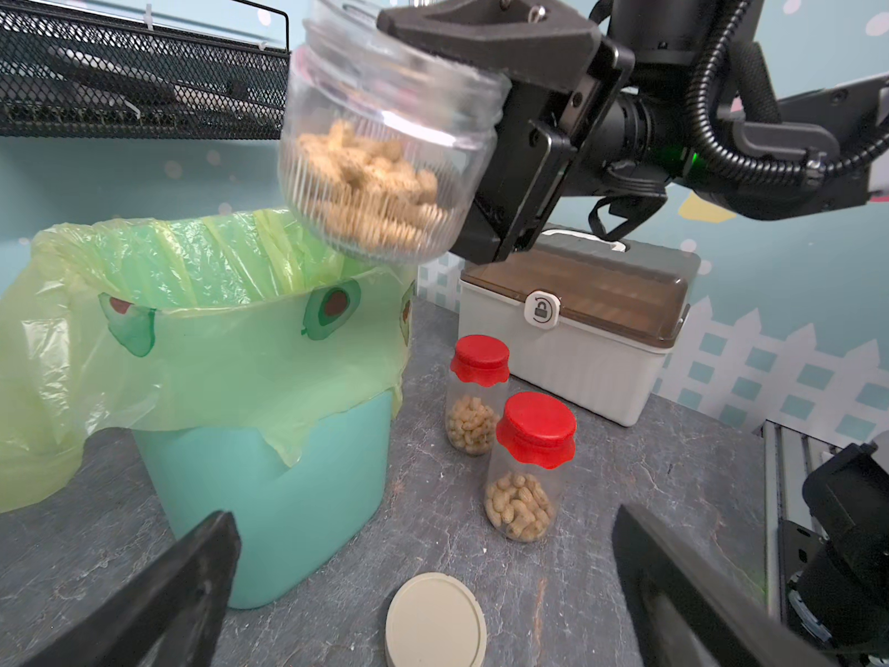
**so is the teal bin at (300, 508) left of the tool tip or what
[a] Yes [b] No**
a

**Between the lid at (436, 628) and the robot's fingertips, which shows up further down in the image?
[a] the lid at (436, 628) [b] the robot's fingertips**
a

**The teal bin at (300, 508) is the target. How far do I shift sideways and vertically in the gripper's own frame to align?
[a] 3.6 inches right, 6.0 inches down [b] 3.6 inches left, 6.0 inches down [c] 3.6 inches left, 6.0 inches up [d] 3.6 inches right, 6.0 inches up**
b

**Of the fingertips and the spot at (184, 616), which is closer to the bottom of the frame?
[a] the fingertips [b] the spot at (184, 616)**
b

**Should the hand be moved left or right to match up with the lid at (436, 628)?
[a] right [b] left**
a

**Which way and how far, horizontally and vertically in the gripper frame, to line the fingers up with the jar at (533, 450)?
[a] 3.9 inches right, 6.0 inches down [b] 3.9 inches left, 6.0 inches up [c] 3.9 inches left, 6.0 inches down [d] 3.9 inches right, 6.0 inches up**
a

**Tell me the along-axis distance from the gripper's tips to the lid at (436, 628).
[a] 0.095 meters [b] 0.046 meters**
a

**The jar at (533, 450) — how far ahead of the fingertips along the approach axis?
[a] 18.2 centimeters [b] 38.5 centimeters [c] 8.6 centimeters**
a

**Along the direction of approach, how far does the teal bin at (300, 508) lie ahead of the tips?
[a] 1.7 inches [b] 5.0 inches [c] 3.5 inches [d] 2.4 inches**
b

